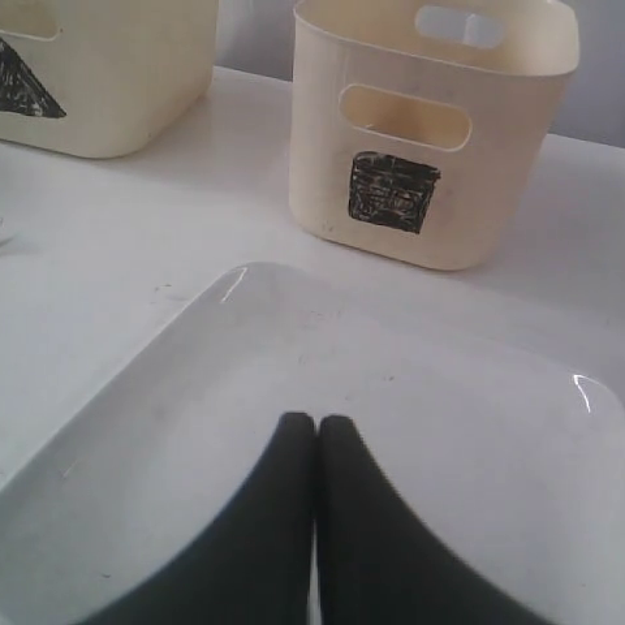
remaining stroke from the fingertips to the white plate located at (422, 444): 7.2 inches
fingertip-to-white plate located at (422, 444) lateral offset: right: 2.3 inches
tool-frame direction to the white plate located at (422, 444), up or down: down
